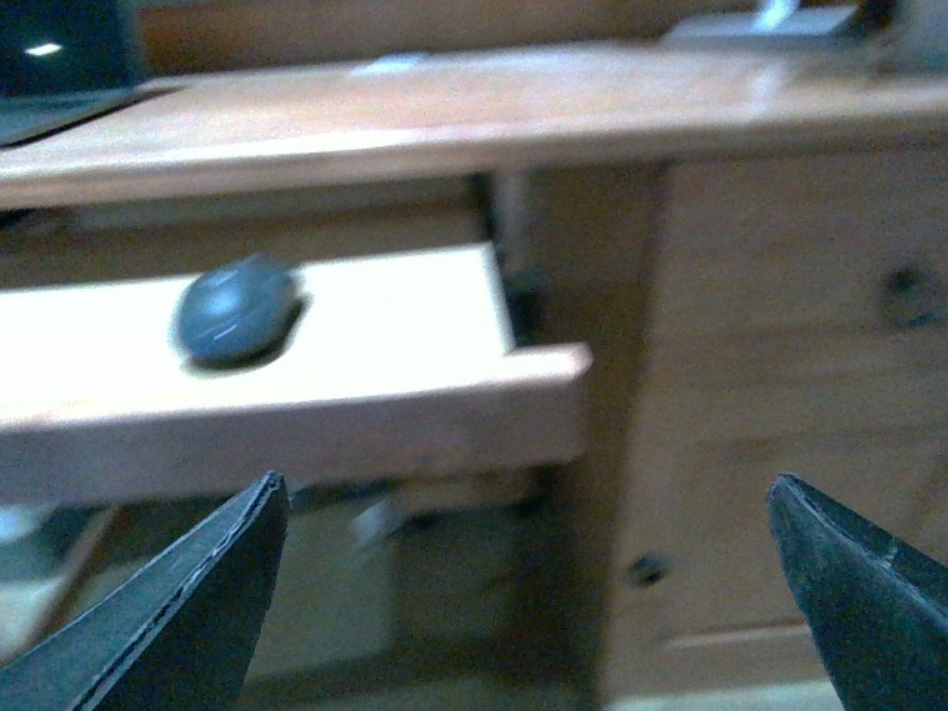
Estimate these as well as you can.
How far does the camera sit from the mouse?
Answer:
roughly 0.281 meters
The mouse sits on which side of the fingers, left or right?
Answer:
left
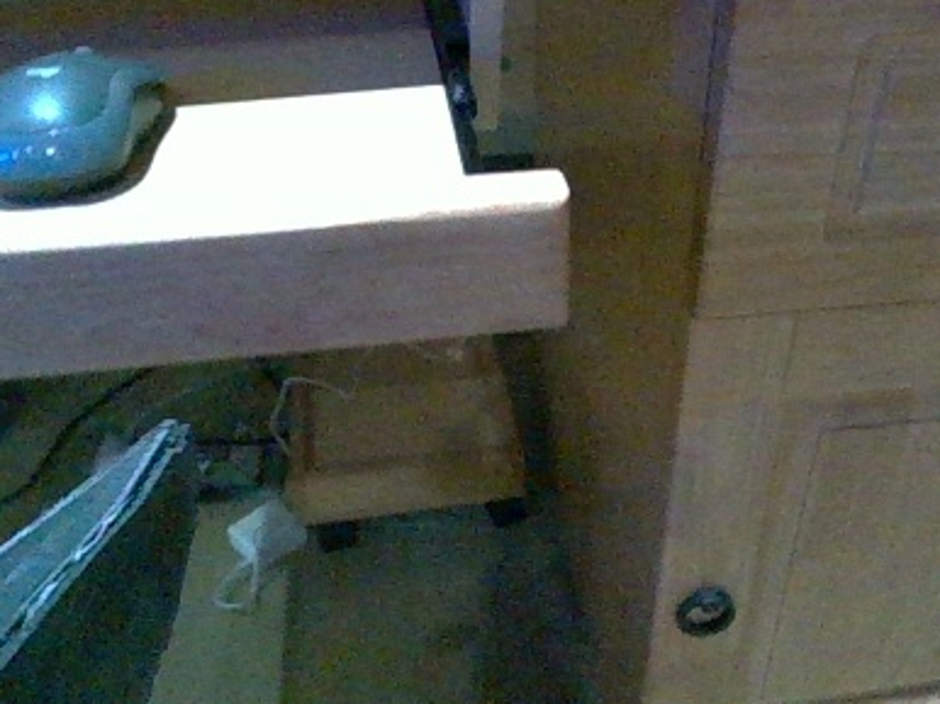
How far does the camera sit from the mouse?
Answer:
roughly 0.299 meters
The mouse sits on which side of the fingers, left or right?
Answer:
left
